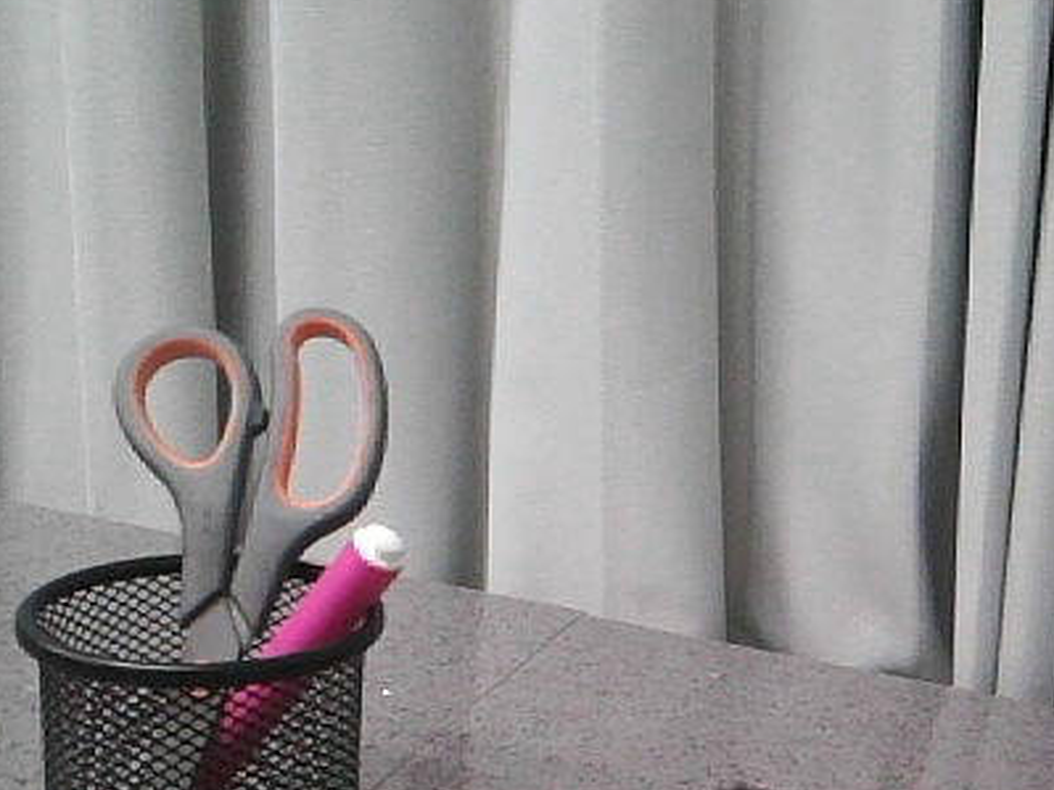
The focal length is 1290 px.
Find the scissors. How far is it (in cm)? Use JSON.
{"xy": [244, 519], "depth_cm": 38.0}
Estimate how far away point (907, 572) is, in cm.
64.6
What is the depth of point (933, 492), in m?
0.634
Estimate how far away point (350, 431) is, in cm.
67.1
